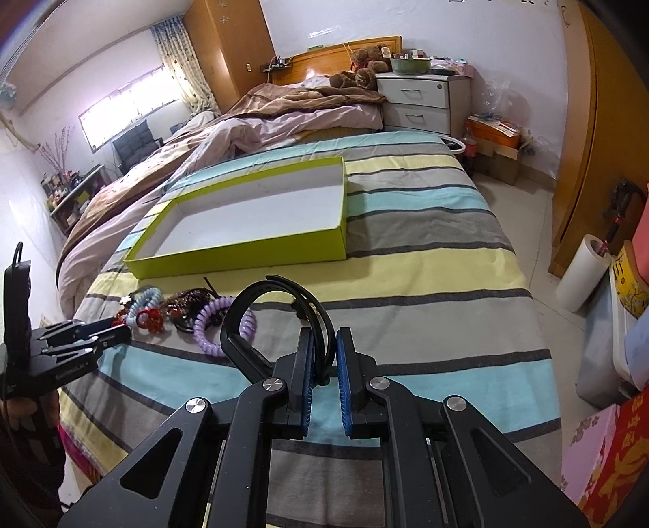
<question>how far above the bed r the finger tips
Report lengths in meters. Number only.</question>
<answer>0.031</answer>
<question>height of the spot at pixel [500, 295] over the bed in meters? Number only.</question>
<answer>0.000</answer>
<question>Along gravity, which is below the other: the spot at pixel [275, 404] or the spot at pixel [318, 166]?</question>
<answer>spot at pixel [318, 166]</answer>
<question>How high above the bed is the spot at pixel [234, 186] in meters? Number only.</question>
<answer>0.018</answer>
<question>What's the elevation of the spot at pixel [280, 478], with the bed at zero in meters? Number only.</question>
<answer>0.000</answer>
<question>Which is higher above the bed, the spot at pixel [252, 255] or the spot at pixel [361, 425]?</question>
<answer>spot at pixel [361, 425]</answer>
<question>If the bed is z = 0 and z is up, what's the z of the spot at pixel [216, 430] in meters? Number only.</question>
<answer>0.082</answer>
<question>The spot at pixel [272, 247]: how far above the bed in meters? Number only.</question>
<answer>0.023</answer>
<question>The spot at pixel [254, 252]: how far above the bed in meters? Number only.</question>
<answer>0.019</answer>
